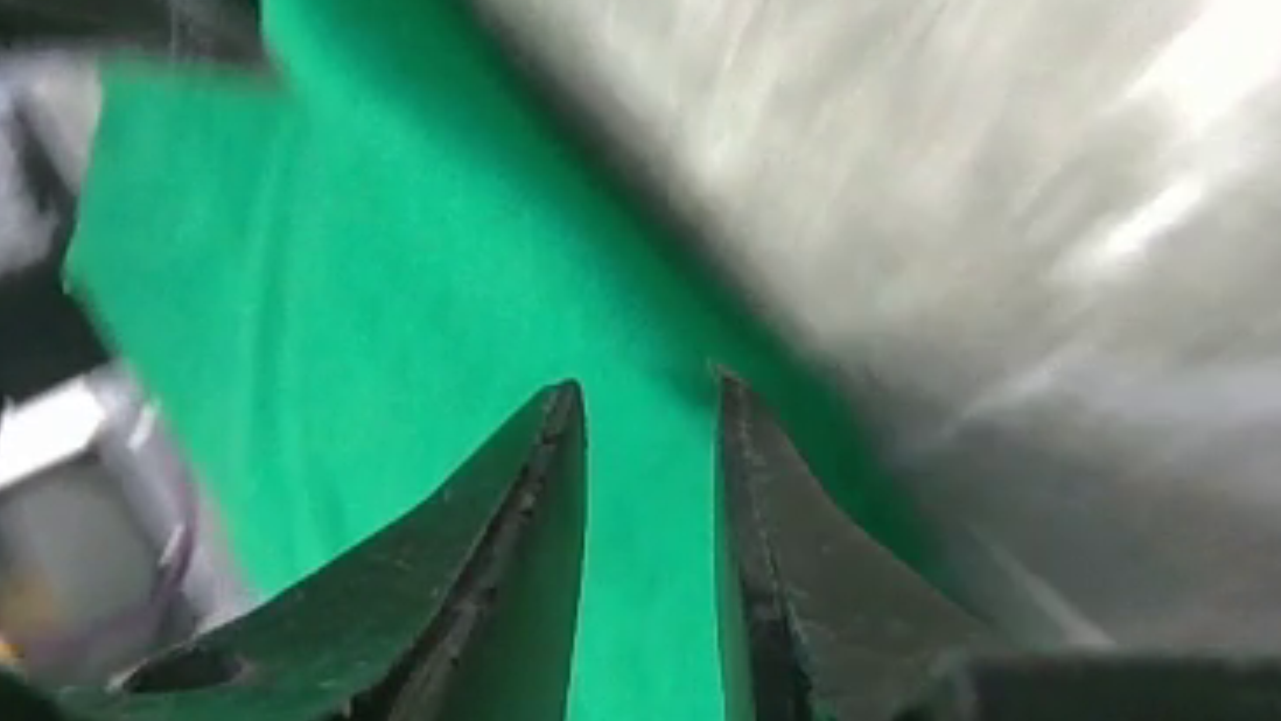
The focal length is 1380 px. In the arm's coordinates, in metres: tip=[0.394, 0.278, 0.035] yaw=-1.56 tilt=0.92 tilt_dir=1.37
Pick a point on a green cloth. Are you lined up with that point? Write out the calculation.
Green cloth: at (344, 267)
Spot straight below the gripper: (789, 335)
Offset right in the picture ≈ -0.090 m
Offset up in the picture ≈ -0.042 m, ignoring height (the point only appears above the landing spot because of the viewpoint)
Picture right, in the arm's axes = (cos(yaw), sin(yaw)) = (cos(-1.56), sin(-1.56)) = (0.011, -1.000)
Picture up, in the arm's axes = (-sin(yaw), cos(yaw)) = (1.000, 0.011)
Move = offset right · picture right + offset up · picture up = -0.090 · (0.011, -1.000) + (-0.042) · (1.000, 0.011) = (-0.043, 0.090) m
Goal = tip + move = (0.394, 0.278) + (-0.043, 0.090) = (0.351, 0.368) m
Length of the move = √((-0.043)² + 0.090²) = 0.100 m
Lined up (within 0.02 m)? 0.100 ≥ 0.02, so no
